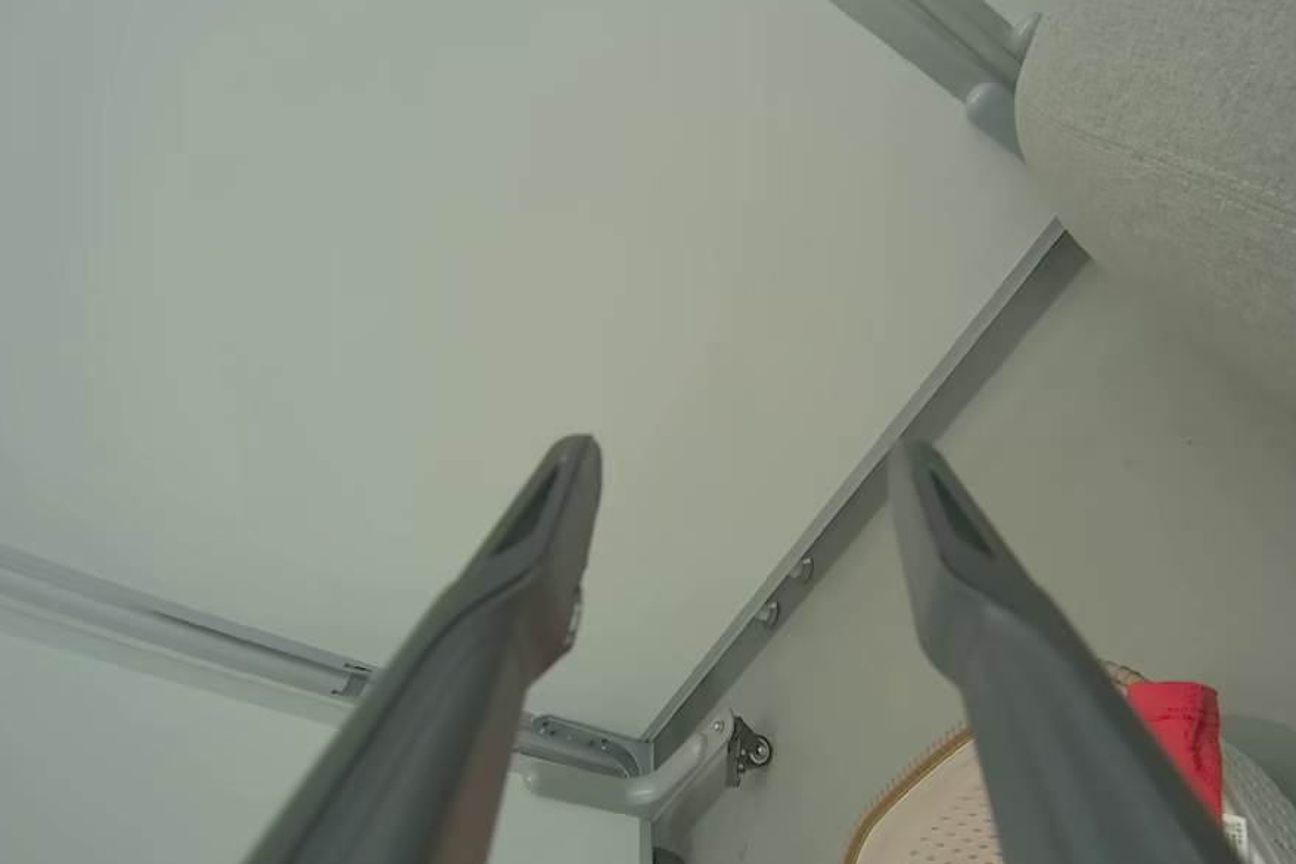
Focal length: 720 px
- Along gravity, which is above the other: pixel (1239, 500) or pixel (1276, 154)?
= pixel (1276, 154)
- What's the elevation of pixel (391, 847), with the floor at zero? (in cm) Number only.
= 52.8
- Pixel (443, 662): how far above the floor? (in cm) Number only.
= 52.7
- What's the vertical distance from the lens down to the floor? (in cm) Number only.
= 53.8
